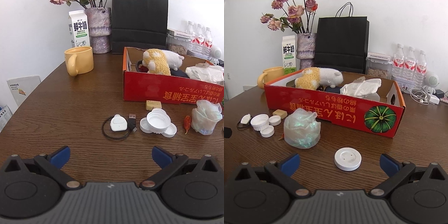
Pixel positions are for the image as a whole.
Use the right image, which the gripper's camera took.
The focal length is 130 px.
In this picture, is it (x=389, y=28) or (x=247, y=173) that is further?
(x=389, y=28)

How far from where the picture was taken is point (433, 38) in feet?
1.455

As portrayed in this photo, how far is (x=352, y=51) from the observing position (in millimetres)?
544

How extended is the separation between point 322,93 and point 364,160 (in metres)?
0.140

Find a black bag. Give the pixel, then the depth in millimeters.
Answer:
(341, 43), 543 millimeters

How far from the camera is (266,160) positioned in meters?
0.174

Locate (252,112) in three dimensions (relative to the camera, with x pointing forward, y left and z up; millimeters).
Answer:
(304, 232, 3)

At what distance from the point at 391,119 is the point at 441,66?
60.5 cm

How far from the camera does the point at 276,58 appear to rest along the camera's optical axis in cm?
82.8

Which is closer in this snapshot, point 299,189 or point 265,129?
point 299,189

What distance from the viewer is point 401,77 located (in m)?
0.531

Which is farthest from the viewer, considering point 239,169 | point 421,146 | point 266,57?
point 266,57

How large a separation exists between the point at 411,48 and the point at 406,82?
197mm

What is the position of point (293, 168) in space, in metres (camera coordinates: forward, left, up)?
(0.104, 0.040, -0.051)

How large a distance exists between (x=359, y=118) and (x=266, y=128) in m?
0.186

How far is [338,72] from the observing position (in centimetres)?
33.5

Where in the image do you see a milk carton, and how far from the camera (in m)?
(289, 53), 0.599 m

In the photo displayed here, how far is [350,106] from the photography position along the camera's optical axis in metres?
0.234

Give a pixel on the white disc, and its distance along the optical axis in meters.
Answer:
[347,159], 0.177 meters

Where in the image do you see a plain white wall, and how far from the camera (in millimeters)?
(409,25), 468 millimeters

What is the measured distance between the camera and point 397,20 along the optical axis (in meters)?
0.482
